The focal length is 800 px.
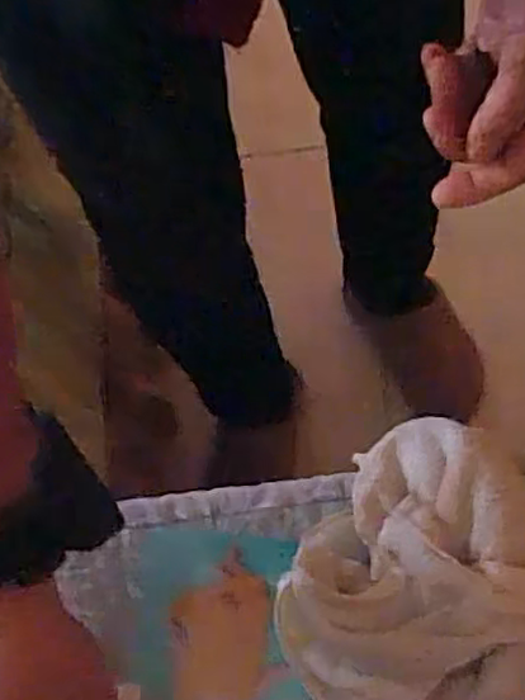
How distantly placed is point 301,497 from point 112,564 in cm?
11.7

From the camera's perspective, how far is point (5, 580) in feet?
1.134

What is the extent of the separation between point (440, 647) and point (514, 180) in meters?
0.227

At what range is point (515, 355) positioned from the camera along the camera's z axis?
1.059 m

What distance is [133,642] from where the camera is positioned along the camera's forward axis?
1.468 ft

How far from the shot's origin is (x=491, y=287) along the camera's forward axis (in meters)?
1.079

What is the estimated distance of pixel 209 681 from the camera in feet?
1.413

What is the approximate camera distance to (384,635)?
0.389m

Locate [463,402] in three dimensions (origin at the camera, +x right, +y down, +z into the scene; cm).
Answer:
(23.4, 5.9, 91.4)

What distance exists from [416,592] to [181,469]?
53.0 cm

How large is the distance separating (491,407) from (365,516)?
0.664 metres

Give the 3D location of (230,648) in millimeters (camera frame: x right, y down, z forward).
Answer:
(-19, 168, 436)

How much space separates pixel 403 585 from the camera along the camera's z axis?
39.0 cm

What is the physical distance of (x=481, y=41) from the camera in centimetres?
40.7

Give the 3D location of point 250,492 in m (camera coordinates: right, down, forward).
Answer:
(-0.007, 0.084, 0.469)

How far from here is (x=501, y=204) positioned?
42.42 inches
